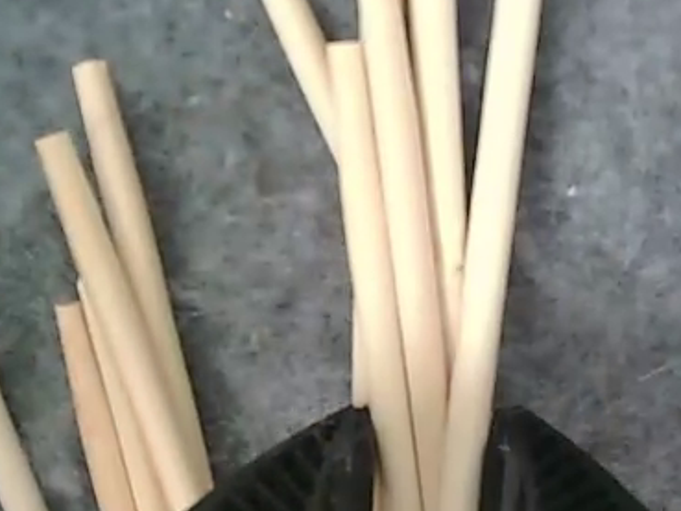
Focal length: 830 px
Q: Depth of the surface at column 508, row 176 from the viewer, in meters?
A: 0.11 meters
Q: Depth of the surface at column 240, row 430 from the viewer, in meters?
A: 0.13 meters
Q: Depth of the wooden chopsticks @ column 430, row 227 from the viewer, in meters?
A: 0.11 meters
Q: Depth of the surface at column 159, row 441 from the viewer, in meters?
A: 0.12 meters
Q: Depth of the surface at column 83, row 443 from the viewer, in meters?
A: 0.13 meters
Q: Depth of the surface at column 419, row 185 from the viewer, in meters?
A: 0.11 meters
